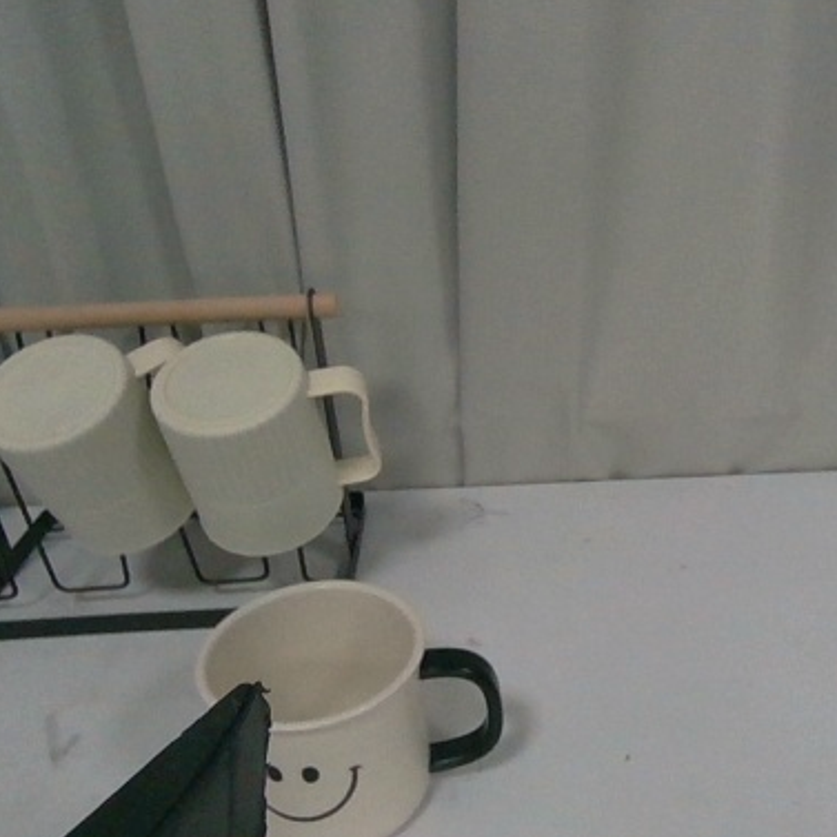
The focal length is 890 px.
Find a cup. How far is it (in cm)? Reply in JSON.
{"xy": [334, 647], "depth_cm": 42.1}
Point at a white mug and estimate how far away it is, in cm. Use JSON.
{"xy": [63, 407], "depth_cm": 41.9}
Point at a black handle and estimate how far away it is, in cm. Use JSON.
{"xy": [442, 662], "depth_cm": 38.0}
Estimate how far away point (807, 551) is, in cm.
56.4
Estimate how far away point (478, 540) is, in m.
0.583
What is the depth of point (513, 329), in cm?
55.8
